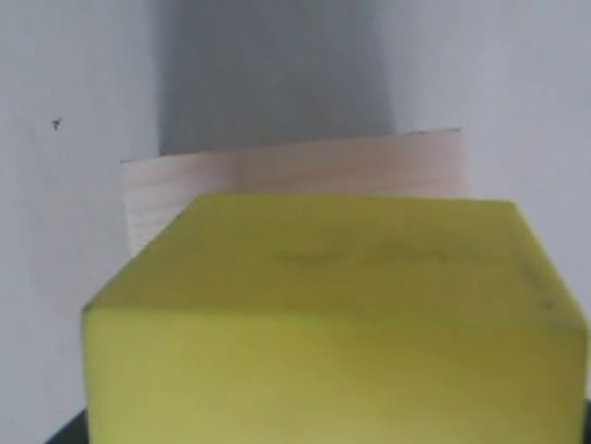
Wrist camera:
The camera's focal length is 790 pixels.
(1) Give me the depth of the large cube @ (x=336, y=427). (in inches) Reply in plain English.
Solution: The large cube @ (x=336, y=427) sits about 3.2 inches away.
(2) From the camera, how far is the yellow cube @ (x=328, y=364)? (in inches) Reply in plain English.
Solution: Roughly 3.1 inches from the viewpoint.
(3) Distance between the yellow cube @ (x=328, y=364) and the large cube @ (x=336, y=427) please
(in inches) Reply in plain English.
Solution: It's about 0.3 inches.
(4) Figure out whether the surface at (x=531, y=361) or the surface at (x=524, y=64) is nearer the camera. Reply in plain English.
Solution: The surface at (x=531, y=361) is closer.
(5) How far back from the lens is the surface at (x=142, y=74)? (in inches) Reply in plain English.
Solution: Its depth is about 10.2 inches.
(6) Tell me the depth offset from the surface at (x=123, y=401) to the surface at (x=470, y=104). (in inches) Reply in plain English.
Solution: 7.2 inches behind.
